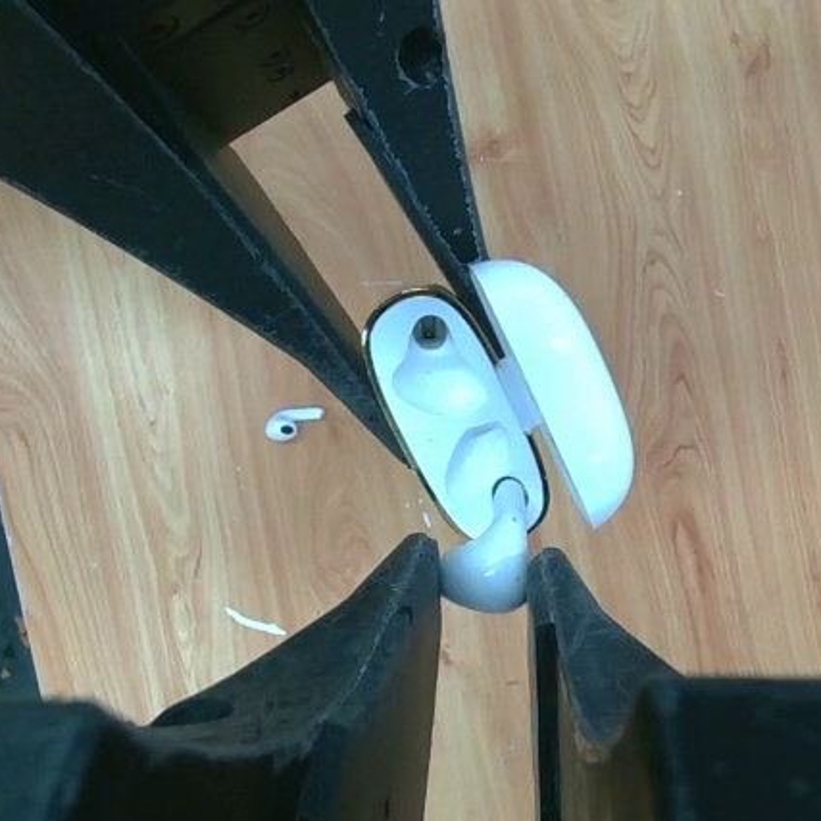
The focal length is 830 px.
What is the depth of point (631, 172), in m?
0.485
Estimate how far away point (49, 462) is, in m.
0.421
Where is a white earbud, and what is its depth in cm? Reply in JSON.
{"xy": [489, 558], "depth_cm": 14.2}
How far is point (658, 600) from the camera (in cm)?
48.9
